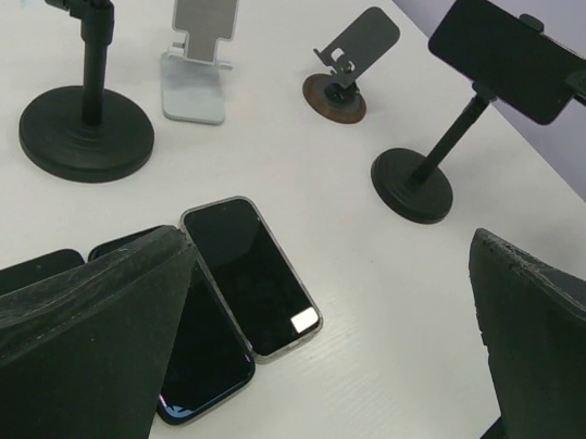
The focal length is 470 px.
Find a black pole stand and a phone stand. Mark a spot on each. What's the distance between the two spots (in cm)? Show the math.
Black pole stand: pixel (84, 126), depth: about 42.5 cm
Phone stand: pixel (369, 37), depth: about 58.5 cm
Gap across the image: about 29.7 cm
Depth gap = 58.5 - 42.5 = 16.0 cm
Straight-line distance = sqrt(gap across the image^2 + depth gap^2) = sqrt(29.7^2 + 16.0^2) = 33.7 cm
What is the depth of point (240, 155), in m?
0.511
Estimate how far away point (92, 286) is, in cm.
9.4
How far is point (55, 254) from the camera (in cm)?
35.5
